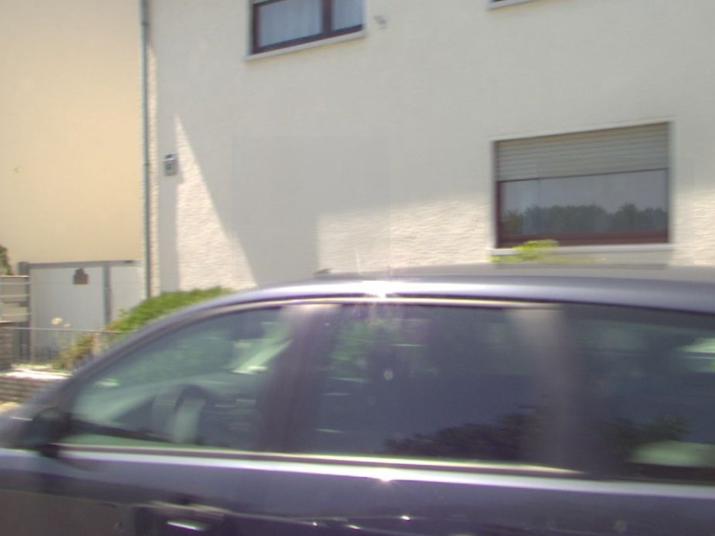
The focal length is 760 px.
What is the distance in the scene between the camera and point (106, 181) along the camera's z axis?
16476mm

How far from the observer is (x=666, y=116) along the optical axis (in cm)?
811

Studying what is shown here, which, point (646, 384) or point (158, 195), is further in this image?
point (158, 195)

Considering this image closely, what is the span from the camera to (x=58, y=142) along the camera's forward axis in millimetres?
15467

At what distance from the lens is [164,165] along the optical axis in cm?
1207

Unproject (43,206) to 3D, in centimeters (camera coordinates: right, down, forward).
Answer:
(-629, -118, 1509)

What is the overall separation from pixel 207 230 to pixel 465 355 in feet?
29.6

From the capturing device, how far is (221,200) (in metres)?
11.4

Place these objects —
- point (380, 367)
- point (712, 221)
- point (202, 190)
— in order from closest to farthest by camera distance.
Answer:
1. point (380, 367)
2. point (712, 221)
3. point (202, 190)

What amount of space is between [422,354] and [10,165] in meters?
13.6

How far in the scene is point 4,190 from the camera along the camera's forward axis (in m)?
14.4

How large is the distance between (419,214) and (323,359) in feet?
25.1

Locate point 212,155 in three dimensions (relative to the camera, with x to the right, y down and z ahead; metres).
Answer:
(-2.20, -1.62, 11.49)

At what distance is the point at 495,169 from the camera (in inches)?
362

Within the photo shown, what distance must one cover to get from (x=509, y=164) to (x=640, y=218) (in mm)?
1571

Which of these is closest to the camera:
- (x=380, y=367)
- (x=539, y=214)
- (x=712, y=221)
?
(x=380, y=367)

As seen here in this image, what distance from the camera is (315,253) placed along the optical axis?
10.6 metres

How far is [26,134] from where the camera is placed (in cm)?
1479

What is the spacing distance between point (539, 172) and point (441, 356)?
638 centimetres

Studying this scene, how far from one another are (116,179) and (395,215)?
9117 mm

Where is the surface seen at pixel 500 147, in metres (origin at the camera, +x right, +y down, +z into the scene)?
(1.69, -1.38, 9.18)

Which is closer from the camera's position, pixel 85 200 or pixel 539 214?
pixel 539 214
